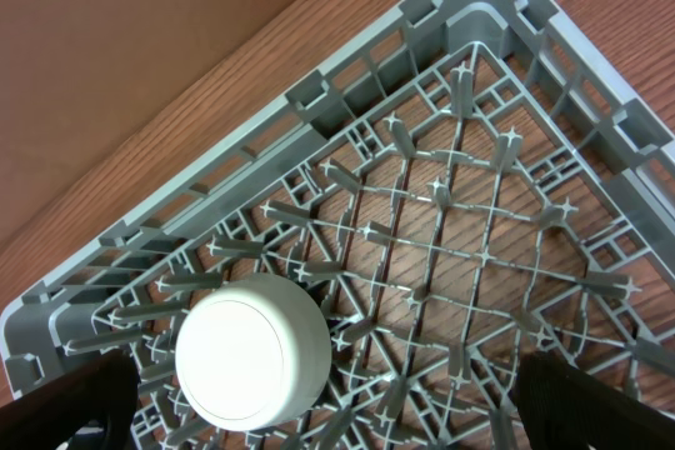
Say whether the white bowl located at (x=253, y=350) is less than 9cm from the pincer tips.
a: Yes b: No
b
